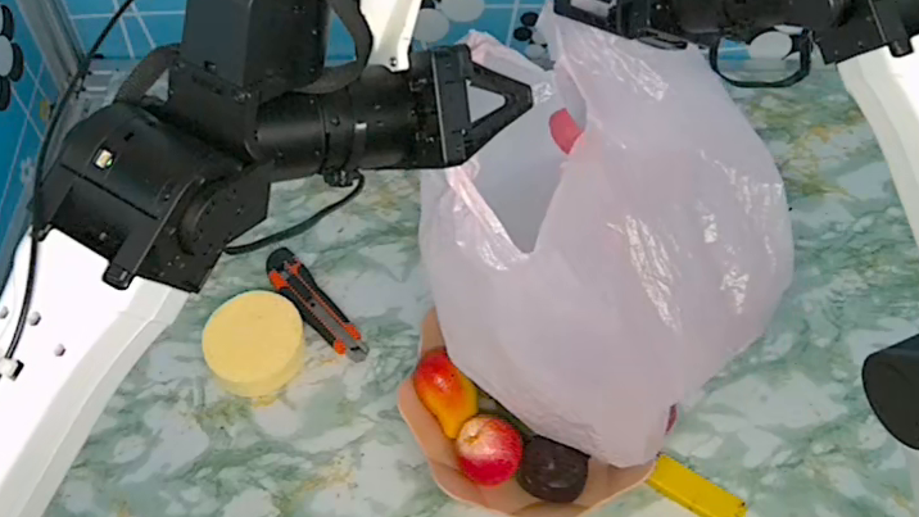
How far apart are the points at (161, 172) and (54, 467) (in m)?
0.139
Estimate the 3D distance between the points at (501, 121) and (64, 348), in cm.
27.9
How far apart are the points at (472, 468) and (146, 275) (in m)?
0.502
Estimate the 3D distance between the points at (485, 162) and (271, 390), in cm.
48.6
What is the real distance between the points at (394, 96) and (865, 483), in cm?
65.5
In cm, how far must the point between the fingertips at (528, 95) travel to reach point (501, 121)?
3.2
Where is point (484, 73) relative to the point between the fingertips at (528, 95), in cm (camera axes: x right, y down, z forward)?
-2.8, -1.1, -3.2
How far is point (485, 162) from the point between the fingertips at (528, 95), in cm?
5.5
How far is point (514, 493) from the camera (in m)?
0.840
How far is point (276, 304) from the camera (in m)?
0.977
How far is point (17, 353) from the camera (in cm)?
39.9
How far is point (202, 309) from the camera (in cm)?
100.1
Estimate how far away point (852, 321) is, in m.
0.993
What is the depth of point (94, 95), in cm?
121.8
